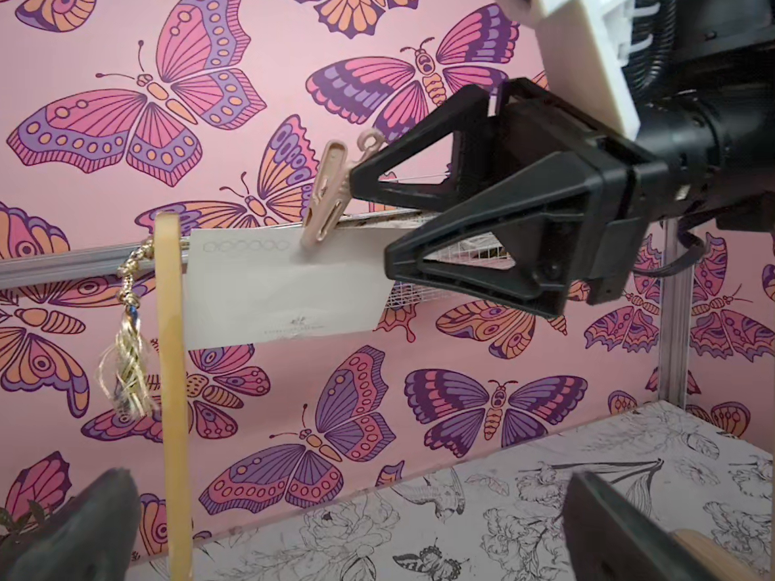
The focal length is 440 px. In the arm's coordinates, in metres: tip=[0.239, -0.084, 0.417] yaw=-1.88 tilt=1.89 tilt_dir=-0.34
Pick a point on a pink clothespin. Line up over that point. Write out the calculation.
Pink clothespin: at (331, 190)
Where the gripper would land: below the image
Offset right in the image ≈ -0.007 m
Offset up in the image ≈ 0.140 m
Image right, in the arm's axes = (cos(yaw), sin(yaw)) = (cos(-1.88), sin(-1.88)) = (-0.304, -0.953)
Image up, in the arm's axes = (-sin(yaw), cos(yaw)) = (0.953, -0.304)
Move = offset right × image right + offset up × image up = -0.007 × (-0.304, -0.953) + 0.140 × (0.953, -0.304) = (0.136, -0.036) m
Target = tip + move = (0.239, -0.084) + (0.136, -0.036) = (0.375, -0.120) m
Distance to move = √(0.136² + (-0.036)²) = 0.141 m
Lined up before moving (within 0.02 m)? 0.141 ≥ 0.02, so no
